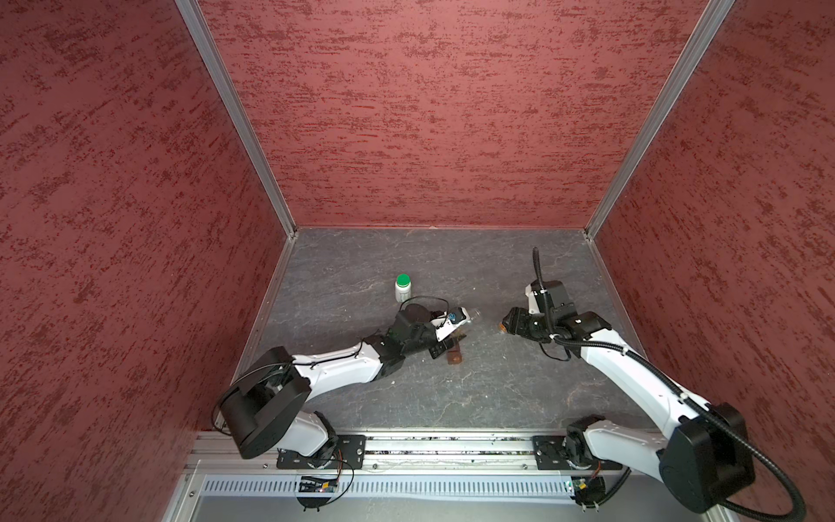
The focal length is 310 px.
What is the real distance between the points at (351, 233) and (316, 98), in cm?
49.4
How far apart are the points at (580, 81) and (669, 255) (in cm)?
53.5
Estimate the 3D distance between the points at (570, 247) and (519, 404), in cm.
62.3
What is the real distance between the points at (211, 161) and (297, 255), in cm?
43.0
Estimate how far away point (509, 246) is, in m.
1.186
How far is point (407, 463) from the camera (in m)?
0.748
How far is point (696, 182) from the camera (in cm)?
78.8
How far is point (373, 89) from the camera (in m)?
0.854
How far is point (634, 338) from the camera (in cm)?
100.6
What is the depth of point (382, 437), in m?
0.796
